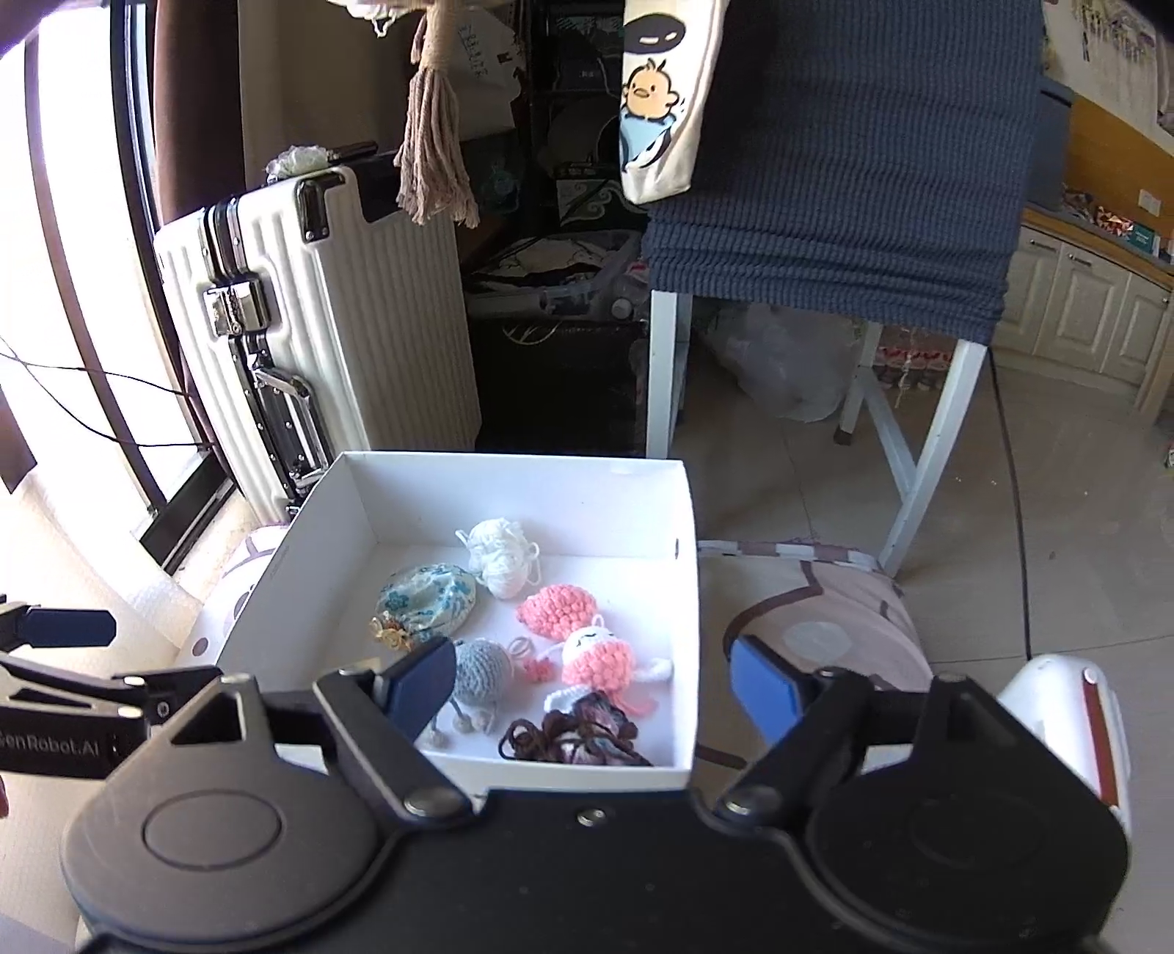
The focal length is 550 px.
Question: With the gripper camera view in mind, would the white yarn ball be wider than 2.6cm? True or false?
Answer: True

Question: In this photo, which way must the floral pouch travel vertically to reach the white suitcase near (x=323, y=323): up or down?
Answer: Up

Question: Within the camera frame, is the pink crochet toy situated up or down from the white suitcase near (x=323, y=323)?
Answer: Down

Question: Which way along the image's horizontal axis does the white yarn ball need to go to meet the white suitcase near (x=323, y=323)? Reply with left or right.
Answer: Left

Question: If the robot picked up the white suitcase near (x=323, y=323), which horizontal direction would it need to carry it to reach the pink-and-white doll?
Answer: Right

Question: Using the wrist camera's axes, express the position of the pink crochet toy near (x=558, y=609) relative to the grey crochet mouse near (x=481, y=671) as left/right, up/down and forward/back distances.
Answer: 5.2cm to the right, 3.7cm up, 4.9cm forward

